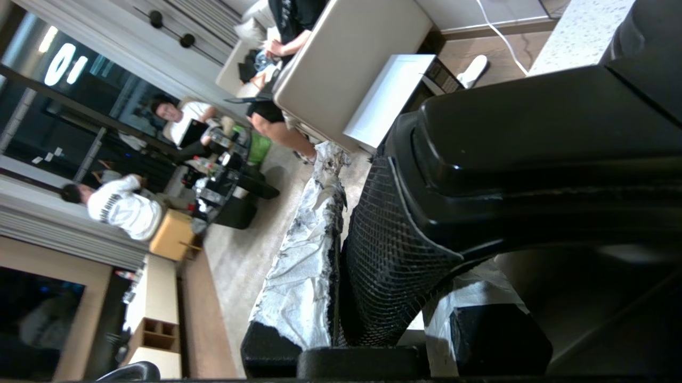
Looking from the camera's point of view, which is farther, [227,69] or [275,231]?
[227,69]

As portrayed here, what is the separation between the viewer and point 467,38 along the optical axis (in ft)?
6.011

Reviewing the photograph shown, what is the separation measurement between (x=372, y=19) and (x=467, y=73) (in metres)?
0.547

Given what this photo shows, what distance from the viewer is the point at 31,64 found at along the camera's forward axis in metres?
3.427

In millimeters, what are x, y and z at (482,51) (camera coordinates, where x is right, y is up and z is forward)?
(697, 729, 1696)

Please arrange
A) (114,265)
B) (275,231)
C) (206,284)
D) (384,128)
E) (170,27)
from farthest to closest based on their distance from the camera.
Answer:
1. (114,265)
2. (170,27)
3. (206,284)
4. (275,231)
5. (384,128)

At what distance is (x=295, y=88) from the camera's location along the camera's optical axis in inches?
66.70

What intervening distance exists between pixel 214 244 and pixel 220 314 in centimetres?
105.5

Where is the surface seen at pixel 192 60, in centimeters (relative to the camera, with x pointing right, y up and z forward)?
(-183.8, 169.2, 419.7)

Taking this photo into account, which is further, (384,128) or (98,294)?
(98,294)

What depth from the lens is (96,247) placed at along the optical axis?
4.666 m

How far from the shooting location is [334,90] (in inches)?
69.86

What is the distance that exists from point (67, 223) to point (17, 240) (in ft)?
1.655

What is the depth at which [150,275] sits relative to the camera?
4.122 metres

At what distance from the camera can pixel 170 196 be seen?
15.282ft

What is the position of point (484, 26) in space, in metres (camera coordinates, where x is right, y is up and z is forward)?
(0.699, 0.843, 1.673)

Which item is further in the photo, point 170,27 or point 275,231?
point 170,27

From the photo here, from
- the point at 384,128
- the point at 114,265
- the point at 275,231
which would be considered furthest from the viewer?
the point at 114,265

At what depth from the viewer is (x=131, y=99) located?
3948 millimetres

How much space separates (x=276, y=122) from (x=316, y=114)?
0.482 meters

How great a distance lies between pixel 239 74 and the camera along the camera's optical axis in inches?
147.10

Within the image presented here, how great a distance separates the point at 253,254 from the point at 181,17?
3.076m

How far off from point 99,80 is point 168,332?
2.810 metres
